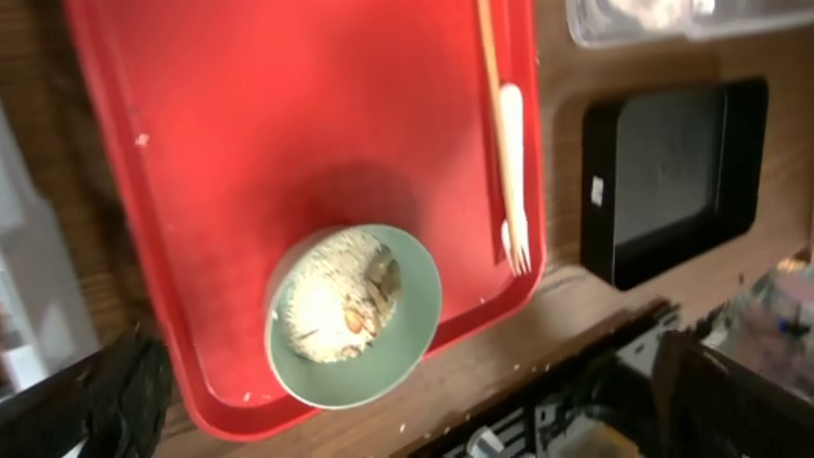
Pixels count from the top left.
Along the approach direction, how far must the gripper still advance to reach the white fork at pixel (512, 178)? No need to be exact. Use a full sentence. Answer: Depth-wise, along the approach, the white fork at pixel (512, 178) lies in front of the fingers by 0.30 m.
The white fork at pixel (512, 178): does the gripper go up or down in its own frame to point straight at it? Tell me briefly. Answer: The gripper should go down.
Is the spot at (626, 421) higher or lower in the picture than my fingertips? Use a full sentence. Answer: In the picture, the spot at (626, 421) appears lower than the fingertips.
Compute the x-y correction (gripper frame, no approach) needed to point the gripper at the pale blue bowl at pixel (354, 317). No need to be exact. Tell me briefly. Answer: Go 0.04 m left and 0.16 m down.
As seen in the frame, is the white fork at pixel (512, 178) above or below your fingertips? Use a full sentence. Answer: In the frame, the white fork at pixel (512, 178) is above the fingertips.
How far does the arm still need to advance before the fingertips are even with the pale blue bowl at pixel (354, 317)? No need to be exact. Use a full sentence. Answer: In the pointing direction, the distance still to close between the jaws and the pale blue bowl at pixel (354, 317) is 0.20 m.
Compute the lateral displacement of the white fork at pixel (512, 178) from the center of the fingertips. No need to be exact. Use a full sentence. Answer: For the fingers to line up with the white fork at pixel (512, 178), the hand should shift 0.08 m right.
